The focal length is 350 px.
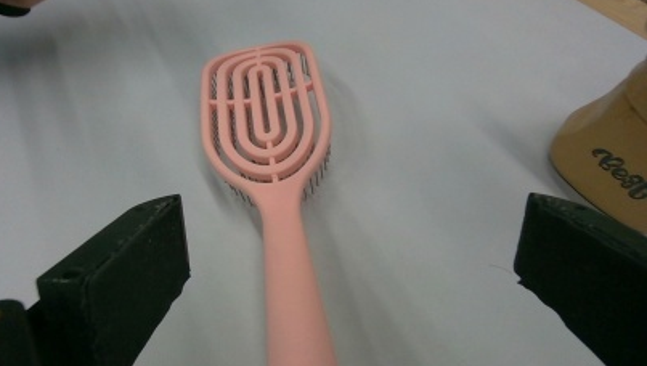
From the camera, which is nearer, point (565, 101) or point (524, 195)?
point (524, 195)

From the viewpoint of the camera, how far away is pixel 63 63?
26.2cm

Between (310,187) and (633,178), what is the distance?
0.168 metres

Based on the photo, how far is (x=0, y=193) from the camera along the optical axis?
7.98 inches

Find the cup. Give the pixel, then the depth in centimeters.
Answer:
(612,167), 18.5 centimeters

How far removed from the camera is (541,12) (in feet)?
1.030

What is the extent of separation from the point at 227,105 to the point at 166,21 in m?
0.150

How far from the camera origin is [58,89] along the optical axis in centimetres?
24.8

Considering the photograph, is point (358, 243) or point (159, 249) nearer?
point (159, 249)

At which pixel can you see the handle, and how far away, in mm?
(289, 257), 160 mm

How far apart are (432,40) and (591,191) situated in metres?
0.163

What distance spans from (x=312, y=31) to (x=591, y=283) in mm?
273

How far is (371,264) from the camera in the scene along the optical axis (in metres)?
0.187

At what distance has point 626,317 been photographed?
2.52 inches

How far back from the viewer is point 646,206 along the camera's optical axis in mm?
182

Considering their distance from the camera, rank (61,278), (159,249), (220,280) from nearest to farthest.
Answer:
1. (61,278)
2. (159,249)
3. (220,280)

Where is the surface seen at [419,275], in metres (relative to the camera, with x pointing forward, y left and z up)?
(0.184, -0.051, -0.049)

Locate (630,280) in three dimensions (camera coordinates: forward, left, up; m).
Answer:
(0.063, -0.055, -0.017)

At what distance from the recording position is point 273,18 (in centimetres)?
29.9
